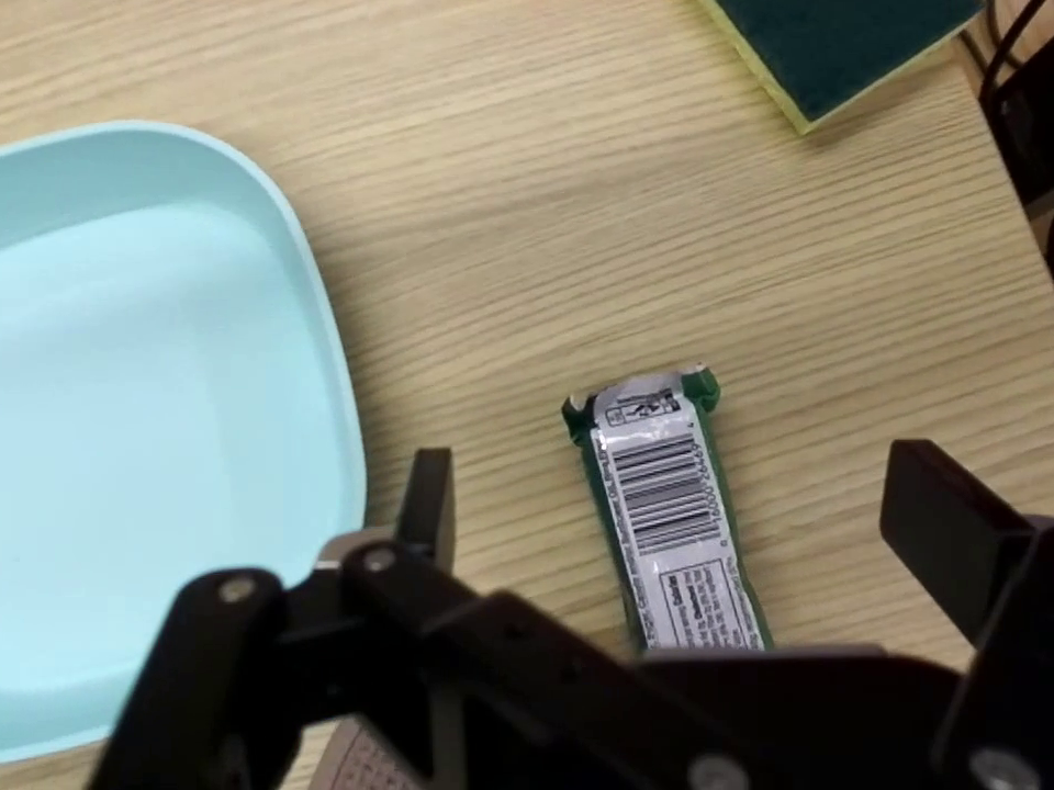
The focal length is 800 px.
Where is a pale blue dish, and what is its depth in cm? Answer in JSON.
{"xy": [85, 431], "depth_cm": 27.4}
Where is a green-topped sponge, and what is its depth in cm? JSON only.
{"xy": [821, 47], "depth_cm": 26.2}
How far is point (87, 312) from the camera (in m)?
0.279
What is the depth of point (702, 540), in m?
0.236
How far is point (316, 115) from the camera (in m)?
0.287
